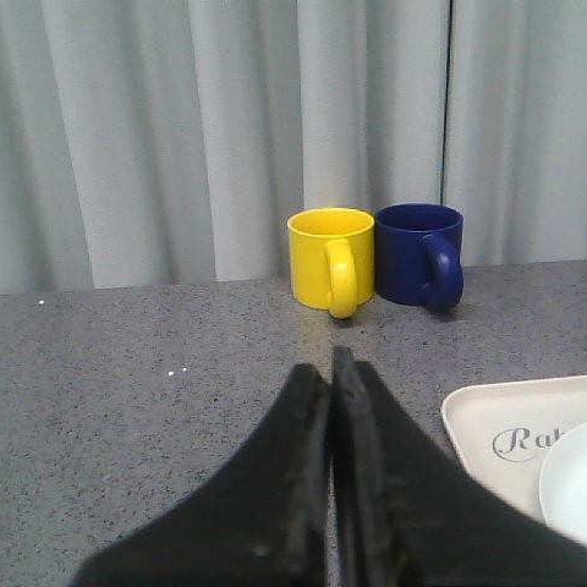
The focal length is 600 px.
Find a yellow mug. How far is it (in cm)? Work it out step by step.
Position in the image: (332, 239)
Endpoints: (290, 262), (372, 262)
Apparent size = 372 - 290 = 82 px
Physical size ≈ 8.3 cm
Depth = focal length · physical size / apparent size = 600 · 8.3 / 82 = 60.7 cm
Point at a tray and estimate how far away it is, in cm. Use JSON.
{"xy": [503, 427], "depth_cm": 42.4}
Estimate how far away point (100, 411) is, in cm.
46.4
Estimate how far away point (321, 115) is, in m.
0.612
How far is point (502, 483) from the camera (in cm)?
37.7
